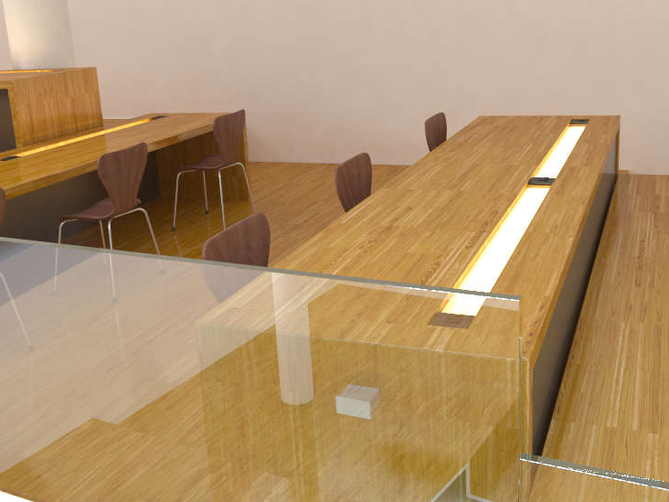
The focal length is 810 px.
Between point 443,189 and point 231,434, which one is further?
point 443,189

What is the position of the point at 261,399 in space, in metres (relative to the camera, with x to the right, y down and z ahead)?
(-0.16, 0.33, 1.80)

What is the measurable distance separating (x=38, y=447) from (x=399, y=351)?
1159 millimetres

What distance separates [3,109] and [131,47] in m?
1.84

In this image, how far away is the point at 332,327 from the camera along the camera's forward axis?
167 centimetres

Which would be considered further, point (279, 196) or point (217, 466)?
point (279, 196)

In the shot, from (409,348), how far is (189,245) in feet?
10.4

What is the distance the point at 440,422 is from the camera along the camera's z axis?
162 cm

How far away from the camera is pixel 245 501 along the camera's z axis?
192 cm

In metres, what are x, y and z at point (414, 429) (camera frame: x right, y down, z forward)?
(0.16, 0.36, 1.65)

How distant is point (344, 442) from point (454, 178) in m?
1.66

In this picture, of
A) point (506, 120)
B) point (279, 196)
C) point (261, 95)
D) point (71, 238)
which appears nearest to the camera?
point (506, 120)

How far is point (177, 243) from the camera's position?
15.3 feet

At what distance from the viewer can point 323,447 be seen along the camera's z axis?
1767 millimetres

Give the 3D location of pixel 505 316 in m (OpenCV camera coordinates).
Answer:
(0.31, 0.12, 1.49)

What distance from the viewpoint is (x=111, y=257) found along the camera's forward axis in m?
1.88

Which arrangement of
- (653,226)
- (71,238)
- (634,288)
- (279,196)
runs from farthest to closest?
(279,196) > (71,238) > (653,226) > (634,288)

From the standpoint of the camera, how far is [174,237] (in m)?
4.80

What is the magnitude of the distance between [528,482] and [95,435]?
3.65ft

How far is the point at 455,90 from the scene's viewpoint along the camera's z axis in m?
6.13

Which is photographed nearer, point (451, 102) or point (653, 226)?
point (653, 226)

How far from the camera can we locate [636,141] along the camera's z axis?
577 cm

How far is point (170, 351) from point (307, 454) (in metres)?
0.40
